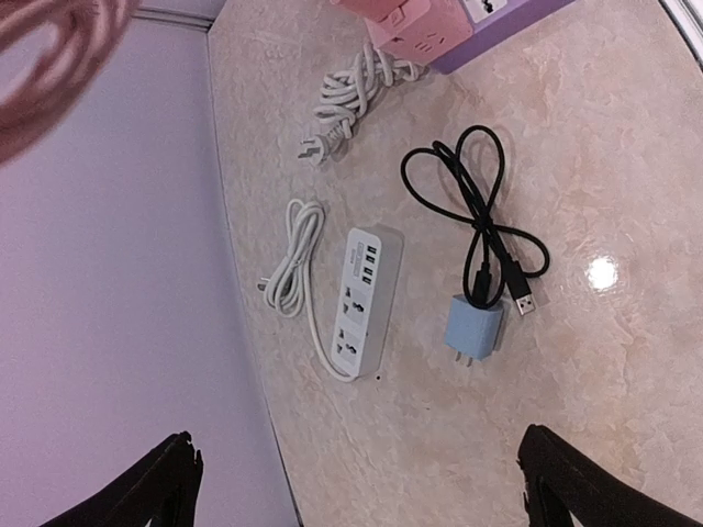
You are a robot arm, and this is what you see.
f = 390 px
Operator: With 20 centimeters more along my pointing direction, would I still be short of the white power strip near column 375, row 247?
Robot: yes
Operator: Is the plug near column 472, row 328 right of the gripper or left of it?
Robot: right
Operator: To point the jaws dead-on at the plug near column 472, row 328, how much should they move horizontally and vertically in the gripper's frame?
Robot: right by 9.5 centimeters, down by 8.9 centimeters
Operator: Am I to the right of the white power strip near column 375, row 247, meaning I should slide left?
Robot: no
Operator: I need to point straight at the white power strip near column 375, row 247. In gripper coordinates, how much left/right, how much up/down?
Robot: right by 2.2 centimeters, down by 6.2 centimeters
